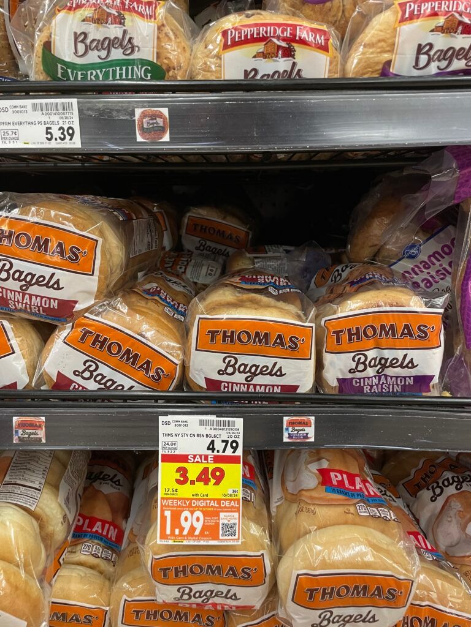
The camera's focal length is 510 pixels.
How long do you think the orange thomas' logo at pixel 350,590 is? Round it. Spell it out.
ten centimetres
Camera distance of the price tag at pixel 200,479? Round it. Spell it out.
forty-two centimetres
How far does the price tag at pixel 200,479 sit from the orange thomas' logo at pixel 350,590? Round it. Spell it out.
fifteen centimetres
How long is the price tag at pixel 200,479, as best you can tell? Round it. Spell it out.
ten centimetres
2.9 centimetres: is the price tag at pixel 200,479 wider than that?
yep
